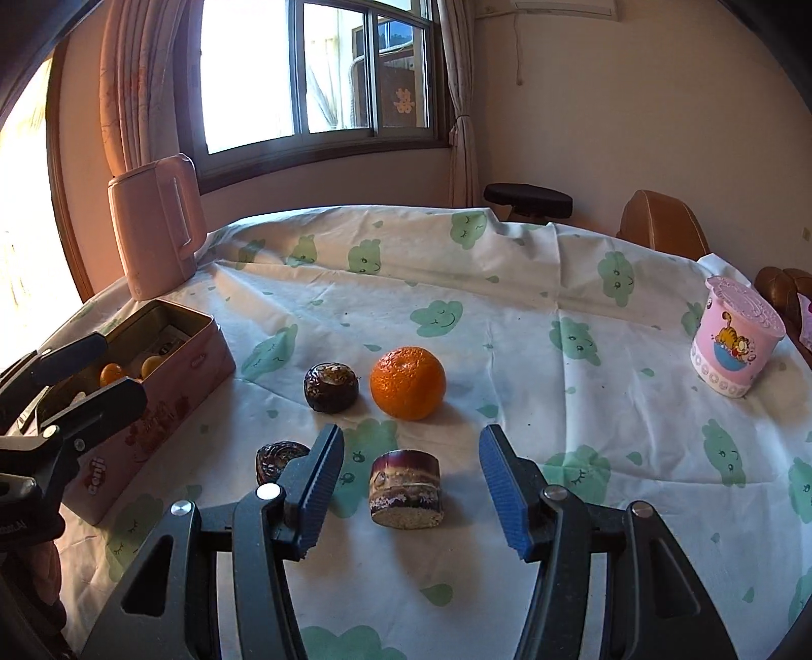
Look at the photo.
[request] I'm curious how wide the orange @ 407,381 is. Answer in centimetres. Answer in JSON.
[reply] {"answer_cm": 4.5}
[request] Which sits further from the lens, the orange @ 407,381 or the cloth @ 559,335? Answer in JSON.
[reply] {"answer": "cloth"}
[request] Tell me the distance from the viewpoint to the pink jug @ 159,223. Answer in centimetres. Answer in JSON.
[reply] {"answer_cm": 32.7}
